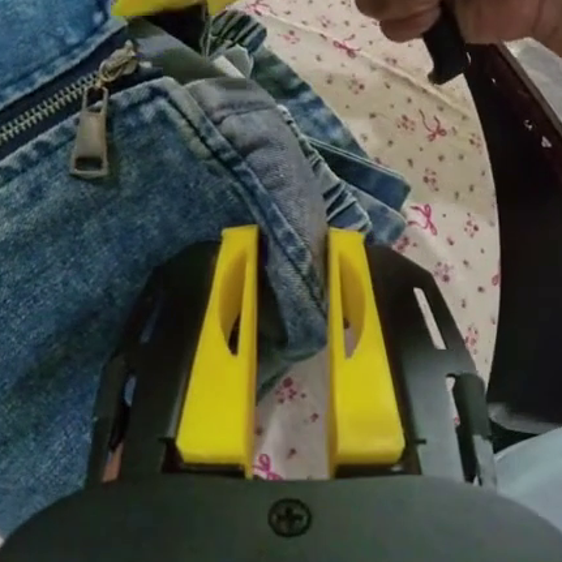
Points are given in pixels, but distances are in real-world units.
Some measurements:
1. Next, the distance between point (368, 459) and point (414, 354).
Approx. 2.7 centimeters
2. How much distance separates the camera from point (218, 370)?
Approx. 7.9 centimeters
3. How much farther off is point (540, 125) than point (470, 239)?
Approx. 4.5 centimeters
